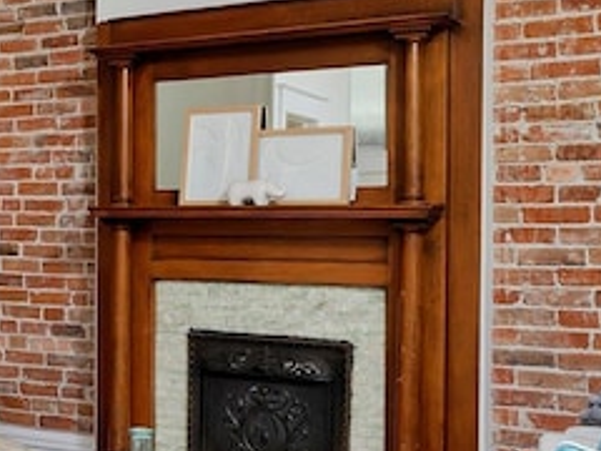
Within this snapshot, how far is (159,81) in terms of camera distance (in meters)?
4.29

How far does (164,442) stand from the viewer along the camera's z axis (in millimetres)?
4223

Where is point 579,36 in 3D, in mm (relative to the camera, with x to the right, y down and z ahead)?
(919, -633, 3745)

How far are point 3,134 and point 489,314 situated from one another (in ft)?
7.50

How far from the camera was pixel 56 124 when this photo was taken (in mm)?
4582

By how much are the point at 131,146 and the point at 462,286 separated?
4.67 ft

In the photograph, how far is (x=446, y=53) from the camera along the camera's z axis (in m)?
3.81

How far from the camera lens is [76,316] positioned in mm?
4541

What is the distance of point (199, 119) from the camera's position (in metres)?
4.19

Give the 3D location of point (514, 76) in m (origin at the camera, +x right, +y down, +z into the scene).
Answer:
(0.72, -0.51, 3.82)

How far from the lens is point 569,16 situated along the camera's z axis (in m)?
3.76

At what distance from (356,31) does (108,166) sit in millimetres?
1143

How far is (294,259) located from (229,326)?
384mm

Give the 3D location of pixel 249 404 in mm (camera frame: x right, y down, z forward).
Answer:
(-201, 692, 4081)

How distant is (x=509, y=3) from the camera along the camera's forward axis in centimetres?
383

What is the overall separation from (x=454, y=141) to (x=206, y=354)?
1.26 meters

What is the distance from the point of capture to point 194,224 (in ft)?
13.7

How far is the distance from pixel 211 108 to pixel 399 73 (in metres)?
0.77
